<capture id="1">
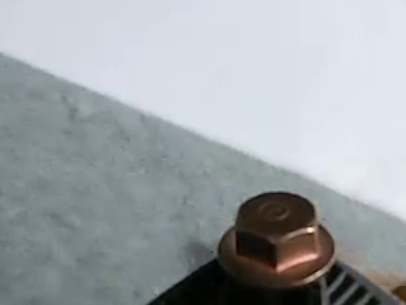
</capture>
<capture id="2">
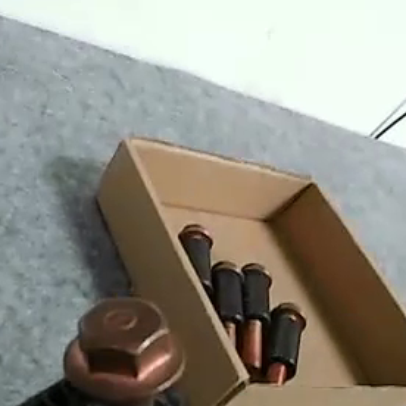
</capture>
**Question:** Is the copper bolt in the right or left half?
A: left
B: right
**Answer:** A

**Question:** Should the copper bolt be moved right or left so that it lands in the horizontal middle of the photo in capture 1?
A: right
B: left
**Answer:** B

